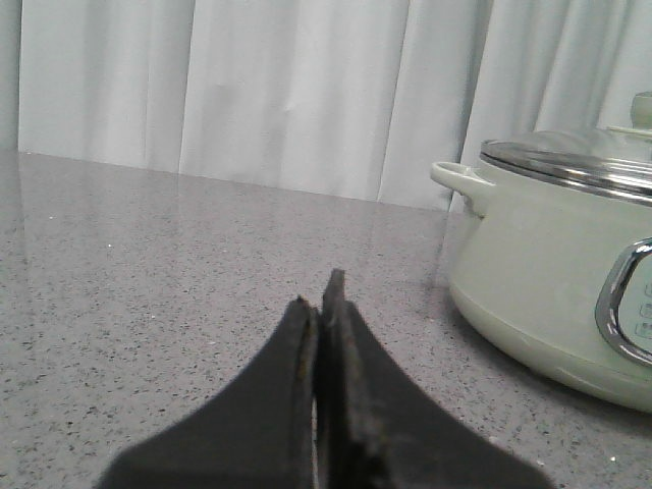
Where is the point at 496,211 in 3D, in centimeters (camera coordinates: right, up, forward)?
(11.5, 0.7, 33.9)

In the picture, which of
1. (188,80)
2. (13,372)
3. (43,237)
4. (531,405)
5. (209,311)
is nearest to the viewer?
(13,372)

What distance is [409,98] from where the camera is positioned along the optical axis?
744mm

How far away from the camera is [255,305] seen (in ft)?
1.268

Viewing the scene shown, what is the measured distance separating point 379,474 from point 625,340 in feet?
0.894

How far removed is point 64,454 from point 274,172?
0.605 meters

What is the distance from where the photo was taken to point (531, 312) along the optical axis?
0.313 metres

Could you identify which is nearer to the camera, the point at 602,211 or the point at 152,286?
the point at 602,211

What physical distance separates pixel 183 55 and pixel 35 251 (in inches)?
16.07

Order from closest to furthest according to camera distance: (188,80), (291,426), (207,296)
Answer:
(291,426) → (207,296) → (188,80)

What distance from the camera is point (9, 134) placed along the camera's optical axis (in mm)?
809

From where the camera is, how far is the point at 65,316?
1.104 ft

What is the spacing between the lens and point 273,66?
2.451ft

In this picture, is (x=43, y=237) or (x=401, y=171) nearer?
(x=43, y=237)

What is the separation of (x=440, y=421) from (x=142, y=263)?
409 millimetres

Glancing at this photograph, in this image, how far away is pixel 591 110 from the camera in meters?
0.759

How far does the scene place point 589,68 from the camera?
73.5 centimetres

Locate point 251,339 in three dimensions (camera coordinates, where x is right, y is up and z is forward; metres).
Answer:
(-0.051, -0.079, 0.335)

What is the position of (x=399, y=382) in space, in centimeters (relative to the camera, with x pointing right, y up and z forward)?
(1.2, -2.6, 8.2)

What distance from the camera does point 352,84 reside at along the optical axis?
0.747 metres

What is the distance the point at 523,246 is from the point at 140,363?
244 millimetres

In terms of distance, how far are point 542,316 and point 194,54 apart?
24.41 inches
